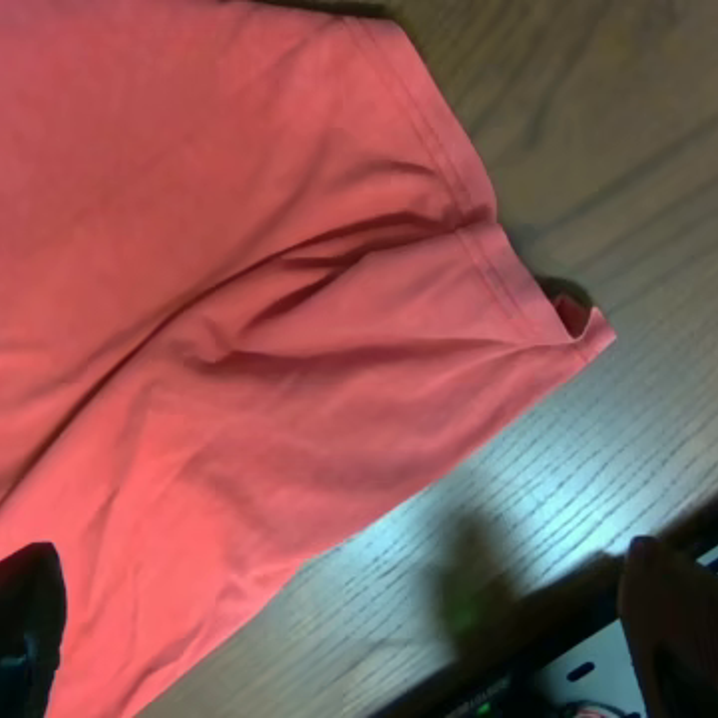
Question: Along the gripper's forward direction, how far do the fingertips have left to the red fabric located at (132, 316)? Report lengths in centimeters.
Answer: 23.6 cm from the fingertips.

Question: Camera view: the red fabric located at (132, 316) left or right of the gripper?
Answer: For the red fabric located at (132, 316), it's left.

